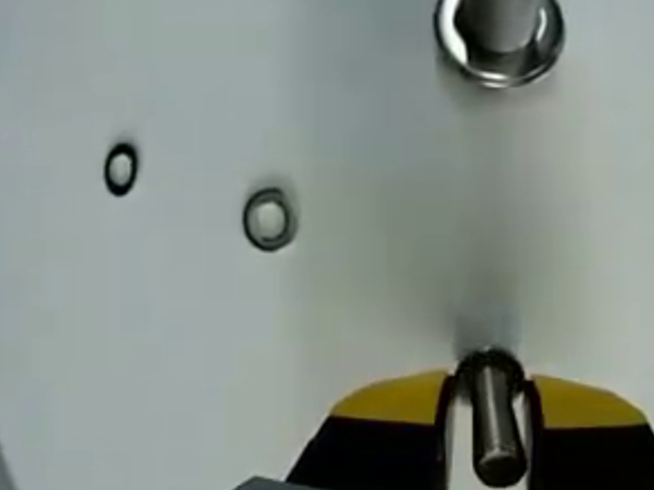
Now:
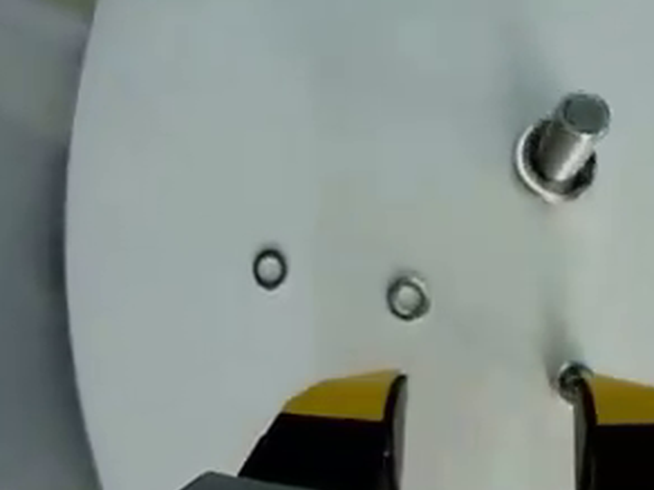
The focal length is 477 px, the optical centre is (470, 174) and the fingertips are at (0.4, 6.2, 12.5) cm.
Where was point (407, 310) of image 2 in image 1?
[267, 235]
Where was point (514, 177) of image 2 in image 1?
[440, 55]
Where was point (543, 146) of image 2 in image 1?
out of view
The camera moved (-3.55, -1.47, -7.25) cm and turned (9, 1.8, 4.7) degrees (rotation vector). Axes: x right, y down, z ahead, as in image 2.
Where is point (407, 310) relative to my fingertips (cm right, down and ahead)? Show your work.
Same point in image 1: (267, 235)
Lens distortion: noticeable, but triangulation still works here
Corrected for the turn = (267, 235) rotated by (-9, -1.8, -4.7) degrees = (250, 333)
Parallax in x = 250 - 407 = -157 px
Pixels from centre = 250 - 470 = -220 px
Depth = (focal length * move right - pixels from centre * move ahead) / parallax = (477 * (-3.55) - (-220) * (-7.25)) / (-157) = (-1693.35 - 1595) / (-157) = -3288.35 / (-157) = 20.9 cm
Right of the camera: about -2.9 cm
Down from the camera: about 6.2 cm
From the fingertips = (right, down, depth) - fingertips = (-2.9, 6.2, 20.9) - (0.4, 6.2, 12.5) = (-3.3, 0.0, 8.4) cm
Between the fingers? no
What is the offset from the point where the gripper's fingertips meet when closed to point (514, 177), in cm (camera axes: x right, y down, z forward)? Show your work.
Same point in image 1: (440, 55)
Lens distortion: small
Corrected for the turn = (440, 55) rotated by (-9, -1.8, -4.7) degrees = (419, 135)
Parallax in x = 419 - 514 = -95 px
Pixels from centre = 419 - 470 = -51 px
Depth = (focal length * move right - pixels from centre * move ahead) / parallax = (477 * (-3.55) - (-51) * (-7.25)) / (-95) = (-1693.35 - 369.75) / (-95) = -2063.1 / (-95) = 21.7 cm
Right of the camera = (x - centre x) * depth / focal length = (514 - 470) * 21.7 / 477 = 2.0 cm
Down from the camera = (y - centre y) * depth / focal length = (177 - 174) * 21.7 / 477 = 0.1 cm
From the fingertips = (right, down, depth) - fingertips = (2.0, 0.1, 21.7) - (0.4, 6.2, 12.5) = (1.6, -6.1, 9.2) cm
Between the fingers? no
